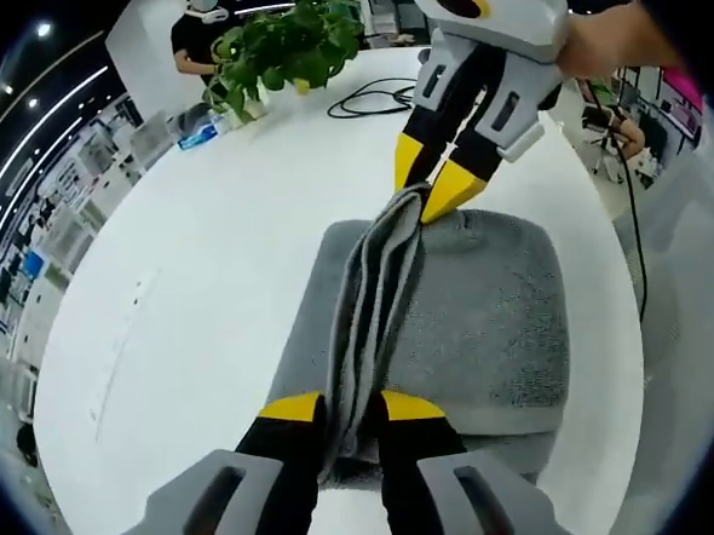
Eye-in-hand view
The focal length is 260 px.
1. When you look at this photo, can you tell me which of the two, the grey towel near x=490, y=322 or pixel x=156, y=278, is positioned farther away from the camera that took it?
Pixel x=156, y=278
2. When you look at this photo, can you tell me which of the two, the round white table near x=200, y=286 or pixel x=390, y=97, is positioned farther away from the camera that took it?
Pixel x=390, y=97
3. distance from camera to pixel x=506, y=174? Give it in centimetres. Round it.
Roughly 26 cm
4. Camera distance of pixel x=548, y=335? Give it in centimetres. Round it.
Roughly 12 cm
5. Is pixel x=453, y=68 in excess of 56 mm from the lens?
Yes
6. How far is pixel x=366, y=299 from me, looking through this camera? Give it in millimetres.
Roughly 145 mm
